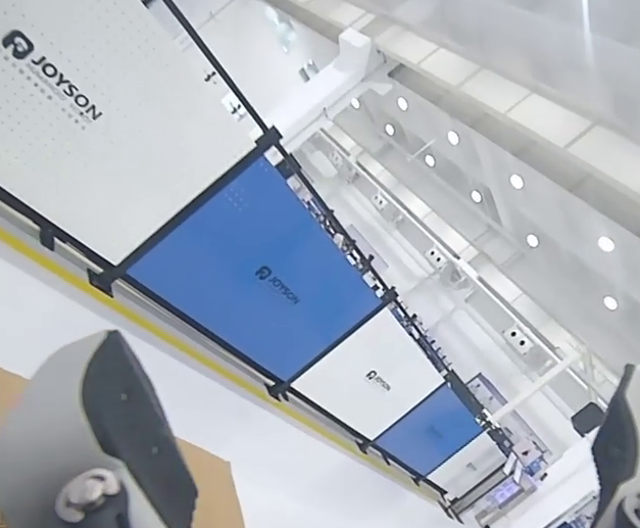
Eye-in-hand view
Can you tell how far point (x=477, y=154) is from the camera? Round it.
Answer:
8.0 m
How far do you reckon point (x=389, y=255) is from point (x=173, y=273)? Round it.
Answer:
5.5 m
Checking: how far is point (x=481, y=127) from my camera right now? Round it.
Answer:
7.4 m
